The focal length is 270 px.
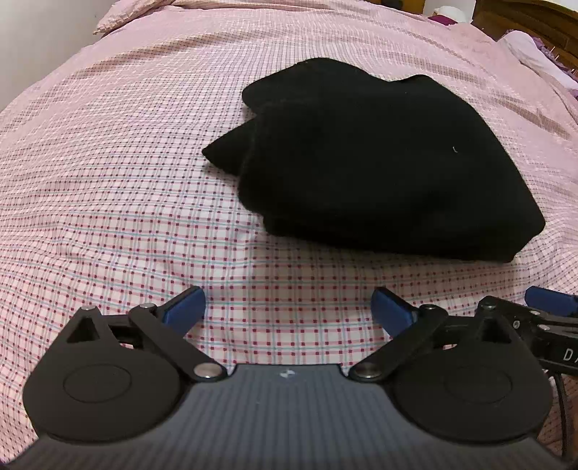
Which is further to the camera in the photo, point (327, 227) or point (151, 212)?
point (151, 212)

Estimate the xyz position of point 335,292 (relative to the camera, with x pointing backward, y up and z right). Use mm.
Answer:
(-148, -34, 25)

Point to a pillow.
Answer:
(531, 50)

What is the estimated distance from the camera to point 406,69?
1.156 feet

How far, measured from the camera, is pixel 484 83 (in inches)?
14.85

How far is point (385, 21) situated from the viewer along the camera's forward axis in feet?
2.18

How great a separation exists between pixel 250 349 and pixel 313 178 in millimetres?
93

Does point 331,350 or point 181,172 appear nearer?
point 331,350

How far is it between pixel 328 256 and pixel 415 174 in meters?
0.07

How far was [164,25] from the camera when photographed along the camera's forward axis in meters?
0.46

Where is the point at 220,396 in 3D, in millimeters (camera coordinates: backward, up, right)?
(-52, -37, -16)

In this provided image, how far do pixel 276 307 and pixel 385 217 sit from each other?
0.07 metres

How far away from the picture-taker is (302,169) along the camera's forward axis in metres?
0.12

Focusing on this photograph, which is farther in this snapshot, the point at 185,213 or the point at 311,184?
the point at 185,213

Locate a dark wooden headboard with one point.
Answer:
(534,21)

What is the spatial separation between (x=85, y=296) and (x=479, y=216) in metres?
0.26

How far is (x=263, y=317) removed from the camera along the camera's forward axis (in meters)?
0.14

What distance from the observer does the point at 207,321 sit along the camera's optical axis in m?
0.14

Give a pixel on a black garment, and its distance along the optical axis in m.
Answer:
(372, 162), 0.128 m

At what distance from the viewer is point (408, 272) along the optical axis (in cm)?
15.1

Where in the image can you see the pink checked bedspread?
(108, 180)
